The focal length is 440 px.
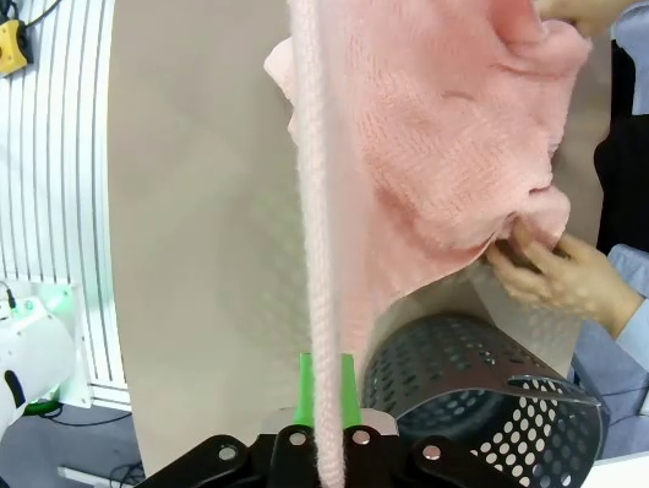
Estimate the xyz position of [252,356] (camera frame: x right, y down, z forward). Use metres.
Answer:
(-0.086, 0.135, 0.518)

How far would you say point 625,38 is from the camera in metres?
0.398

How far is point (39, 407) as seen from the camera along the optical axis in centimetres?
64.9

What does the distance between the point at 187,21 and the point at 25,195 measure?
430 mm

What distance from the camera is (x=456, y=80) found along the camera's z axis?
0.402m

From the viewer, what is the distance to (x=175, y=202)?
18.82 inches

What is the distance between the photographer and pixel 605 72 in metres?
0.433

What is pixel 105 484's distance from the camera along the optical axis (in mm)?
1692

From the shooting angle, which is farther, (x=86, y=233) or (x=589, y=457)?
(x=86, y=233)

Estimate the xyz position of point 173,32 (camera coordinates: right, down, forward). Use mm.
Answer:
(-166, -236, 434)

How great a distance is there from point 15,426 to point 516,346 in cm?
228.8

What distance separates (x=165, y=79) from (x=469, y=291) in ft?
1.382

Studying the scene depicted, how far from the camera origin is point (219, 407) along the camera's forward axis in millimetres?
537

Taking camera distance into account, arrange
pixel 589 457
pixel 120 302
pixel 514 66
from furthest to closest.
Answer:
pixel 120 302 > pixel 514 66 > pixel 589 457

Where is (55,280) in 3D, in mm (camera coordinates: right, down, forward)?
(-454, 58, 652)

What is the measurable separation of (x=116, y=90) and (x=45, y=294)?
40.9 centimetres

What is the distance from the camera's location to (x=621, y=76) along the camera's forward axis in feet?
1.402

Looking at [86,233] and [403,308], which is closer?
[403,308]

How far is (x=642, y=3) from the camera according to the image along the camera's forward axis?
329mm

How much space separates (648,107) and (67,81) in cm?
79.4

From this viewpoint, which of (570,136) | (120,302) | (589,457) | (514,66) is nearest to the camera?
(589,457)

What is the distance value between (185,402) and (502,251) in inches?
17.05
